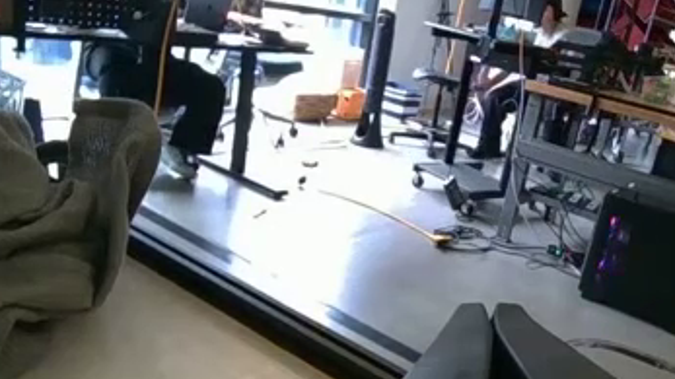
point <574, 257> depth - 3.09 m
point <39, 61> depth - 3.13 m
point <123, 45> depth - 2.73 m
